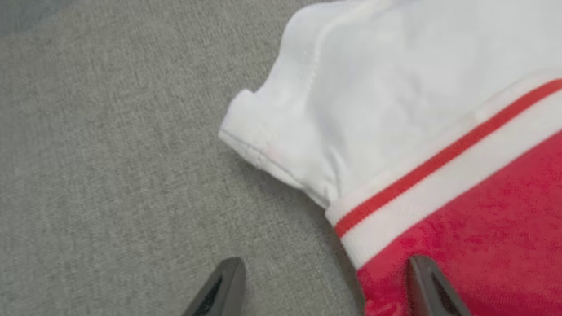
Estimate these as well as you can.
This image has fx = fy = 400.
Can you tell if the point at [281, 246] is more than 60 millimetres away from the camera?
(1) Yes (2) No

(1)

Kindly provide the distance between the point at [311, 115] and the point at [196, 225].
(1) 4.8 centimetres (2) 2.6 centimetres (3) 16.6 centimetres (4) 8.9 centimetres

(1)

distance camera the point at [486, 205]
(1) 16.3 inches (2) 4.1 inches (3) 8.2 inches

(2)

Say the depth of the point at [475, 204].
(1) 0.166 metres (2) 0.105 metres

(2)

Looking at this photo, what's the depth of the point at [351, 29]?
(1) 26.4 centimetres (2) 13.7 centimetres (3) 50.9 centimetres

(2)

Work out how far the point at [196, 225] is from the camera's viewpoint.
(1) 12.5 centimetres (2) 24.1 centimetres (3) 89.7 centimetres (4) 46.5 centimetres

(1)

